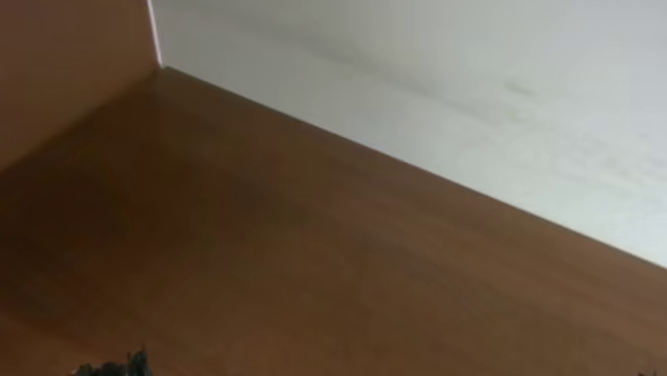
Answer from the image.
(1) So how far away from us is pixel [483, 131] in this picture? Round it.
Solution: Roughly 26 in
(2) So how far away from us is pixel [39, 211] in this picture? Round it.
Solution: Roughly 25 in
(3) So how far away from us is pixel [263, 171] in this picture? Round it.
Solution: Roughly 28 in
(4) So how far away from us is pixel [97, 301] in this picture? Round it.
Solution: Roughly 21 in
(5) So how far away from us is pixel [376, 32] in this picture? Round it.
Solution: Roughly 25 in
